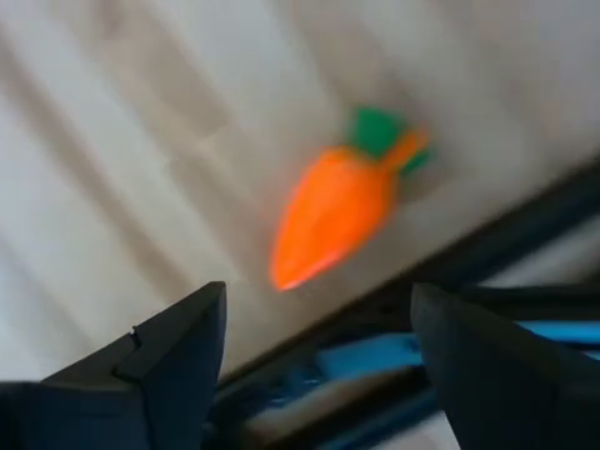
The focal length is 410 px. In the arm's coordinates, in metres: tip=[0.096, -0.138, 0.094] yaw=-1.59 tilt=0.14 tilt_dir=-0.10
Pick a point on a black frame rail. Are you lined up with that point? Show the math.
Black frame rail: at (531, 214)
Spot straight below the gripper: (307, 245)
Offset right in the picture ~ 0.098 m
Offset up in the picture ~ 0.011 m
Picture right, in the arm's axes = (cos(yaw), sin(yaw)) = (cos(-1.59), sin(-1.59)) = (-0.019, -1.000)
Picture up, in the arm's axes = (-sin(yaw), cos(yaw)) = (1.000, -0.019)
Move = offset right * picture right + offset up * picture up = 0.098 * (-0.019, -1.000) + 0.011 * (1.000, -0.019) = (0.009, -0.098) m
Goal = tip + move = (0.096, -0.138) + (0.009, -0.098) = (0.105, -0.236) m
Length of the move = sqrt(0.009**2 + (-0.098)**2) = 0.098 m
Lined up (within 0.02 m)? 0.098 >= 0.02, so no
